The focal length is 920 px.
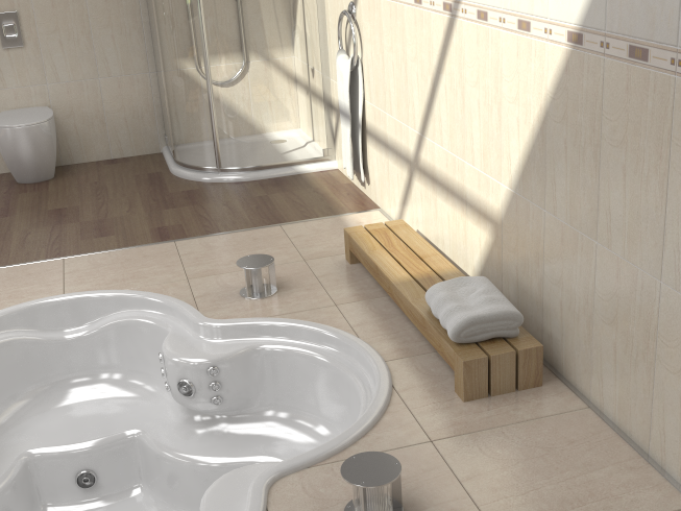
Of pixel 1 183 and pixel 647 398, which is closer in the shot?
pixel 647 398

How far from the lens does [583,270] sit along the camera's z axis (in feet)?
8.66

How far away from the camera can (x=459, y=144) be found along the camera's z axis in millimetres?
3403

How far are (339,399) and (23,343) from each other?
4.29 ft

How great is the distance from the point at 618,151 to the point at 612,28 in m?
0.31

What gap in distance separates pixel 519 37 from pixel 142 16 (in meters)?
3.32

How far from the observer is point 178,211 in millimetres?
4690

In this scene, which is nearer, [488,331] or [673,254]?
[673,254]

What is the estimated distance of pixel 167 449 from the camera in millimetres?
3358

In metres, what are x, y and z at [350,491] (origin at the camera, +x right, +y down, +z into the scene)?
(0.03, 0.61, 2.39)

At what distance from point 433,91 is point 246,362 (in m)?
1.26

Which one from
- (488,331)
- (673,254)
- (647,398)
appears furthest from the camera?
(488,331)

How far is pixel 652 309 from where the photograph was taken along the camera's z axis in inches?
91.6

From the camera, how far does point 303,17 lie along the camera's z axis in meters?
4.92

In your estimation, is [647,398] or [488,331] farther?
[488,331]

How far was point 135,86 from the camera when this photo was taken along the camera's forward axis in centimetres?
565

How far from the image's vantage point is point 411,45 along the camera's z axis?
374 centimetres

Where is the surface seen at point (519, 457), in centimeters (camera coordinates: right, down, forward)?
(48, 54, 248)

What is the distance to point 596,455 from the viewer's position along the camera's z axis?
2.47m

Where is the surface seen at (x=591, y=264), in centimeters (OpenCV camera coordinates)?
(70, 3, 259)

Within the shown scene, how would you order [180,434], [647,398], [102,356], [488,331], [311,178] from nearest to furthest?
[647,398], [488,331], [180,434], [102,356], [311,178]

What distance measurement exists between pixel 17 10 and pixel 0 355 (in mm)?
2595

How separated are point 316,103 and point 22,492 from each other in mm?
2653
